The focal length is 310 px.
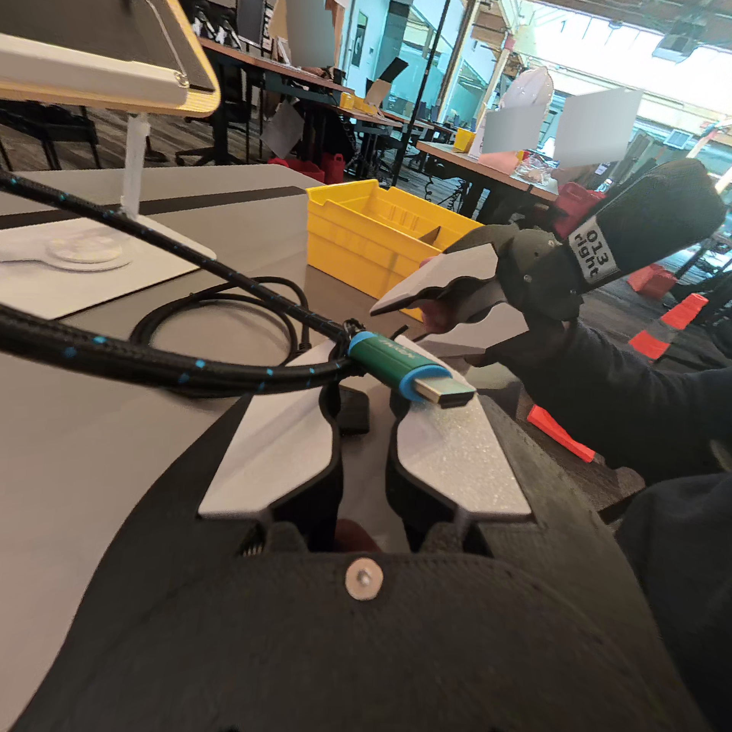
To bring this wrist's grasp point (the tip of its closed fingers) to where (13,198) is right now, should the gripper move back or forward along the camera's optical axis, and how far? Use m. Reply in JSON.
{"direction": "forward", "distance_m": 0.250}

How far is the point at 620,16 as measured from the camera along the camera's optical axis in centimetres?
444.7

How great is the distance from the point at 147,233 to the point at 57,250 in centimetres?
29.9

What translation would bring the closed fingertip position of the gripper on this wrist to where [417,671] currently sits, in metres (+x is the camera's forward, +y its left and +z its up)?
(-0.103, -0.006, -0.050)

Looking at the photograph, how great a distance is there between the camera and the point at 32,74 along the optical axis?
0.215m

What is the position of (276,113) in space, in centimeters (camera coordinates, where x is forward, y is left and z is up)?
(307.9, 90.0, 253.2)

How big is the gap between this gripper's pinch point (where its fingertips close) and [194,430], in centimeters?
16.7

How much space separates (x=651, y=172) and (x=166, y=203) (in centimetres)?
60.1

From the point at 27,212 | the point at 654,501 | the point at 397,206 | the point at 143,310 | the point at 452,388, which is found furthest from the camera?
the point at 397,206

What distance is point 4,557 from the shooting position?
0.155 meters

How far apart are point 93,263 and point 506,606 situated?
445mm

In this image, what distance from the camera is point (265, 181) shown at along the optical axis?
716 mm

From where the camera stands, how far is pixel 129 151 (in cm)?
33.5

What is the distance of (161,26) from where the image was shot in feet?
1.002

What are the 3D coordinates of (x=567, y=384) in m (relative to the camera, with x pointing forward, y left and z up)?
(0.317, -0.208, -0.019)

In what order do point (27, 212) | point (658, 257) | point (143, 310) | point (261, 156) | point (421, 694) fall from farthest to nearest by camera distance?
point (261, 156), point (27, 212), point (143, 310), point (658, 257), point (421, 694)

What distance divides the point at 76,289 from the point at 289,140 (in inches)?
146.70

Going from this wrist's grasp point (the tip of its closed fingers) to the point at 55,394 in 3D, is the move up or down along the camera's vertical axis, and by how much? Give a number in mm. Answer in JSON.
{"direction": "down", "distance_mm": 31}

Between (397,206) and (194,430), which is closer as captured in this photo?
(194,430)

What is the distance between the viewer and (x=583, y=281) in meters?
0.228

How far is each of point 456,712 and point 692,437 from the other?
45.0cm

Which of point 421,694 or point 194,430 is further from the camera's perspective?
point 194,430

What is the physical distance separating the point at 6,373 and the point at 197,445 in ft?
0.874

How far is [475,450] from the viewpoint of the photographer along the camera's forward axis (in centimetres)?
7.5

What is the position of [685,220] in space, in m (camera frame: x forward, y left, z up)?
(0.154, -0.160, 0.073)

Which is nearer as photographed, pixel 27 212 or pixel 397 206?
pixel 27 212

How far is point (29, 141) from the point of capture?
220.9cm
